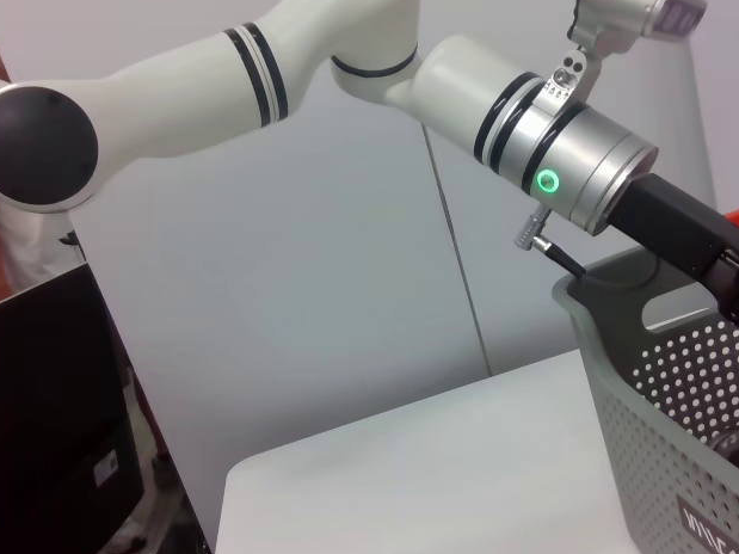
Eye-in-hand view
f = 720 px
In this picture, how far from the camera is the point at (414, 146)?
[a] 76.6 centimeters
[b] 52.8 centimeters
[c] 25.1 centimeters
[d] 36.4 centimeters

[a]

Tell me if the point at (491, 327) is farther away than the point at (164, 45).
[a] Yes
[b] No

[a]

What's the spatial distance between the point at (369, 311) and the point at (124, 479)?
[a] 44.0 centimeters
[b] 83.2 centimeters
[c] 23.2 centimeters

[a]

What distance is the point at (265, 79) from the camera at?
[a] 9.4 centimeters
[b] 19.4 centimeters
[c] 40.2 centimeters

[c]

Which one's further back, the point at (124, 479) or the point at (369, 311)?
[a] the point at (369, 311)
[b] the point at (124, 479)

[b]

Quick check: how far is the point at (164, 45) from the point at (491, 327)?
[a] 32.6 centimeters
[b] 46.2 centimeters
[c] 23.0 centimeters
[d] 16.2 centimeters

[b]

